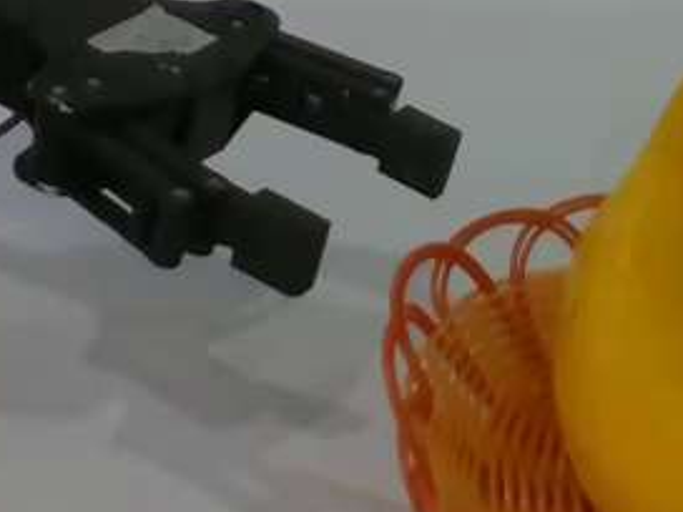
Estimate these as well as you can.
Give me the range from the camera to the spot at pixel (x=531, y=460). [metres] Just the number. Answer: 0.322
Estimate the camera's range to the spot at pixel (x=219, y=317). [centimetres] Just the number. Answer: 40.1
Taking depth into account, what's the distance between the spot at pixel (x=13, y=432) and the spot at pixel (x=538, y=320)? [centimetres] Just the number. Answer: 11.9
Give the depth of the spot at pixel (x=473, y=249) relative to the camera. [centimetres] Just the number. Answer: 39.2
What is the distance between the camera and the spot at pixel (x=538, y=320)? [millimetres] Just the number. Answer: 342
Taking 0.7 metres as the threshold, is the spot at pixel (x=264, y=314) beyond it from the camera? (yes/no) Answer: no
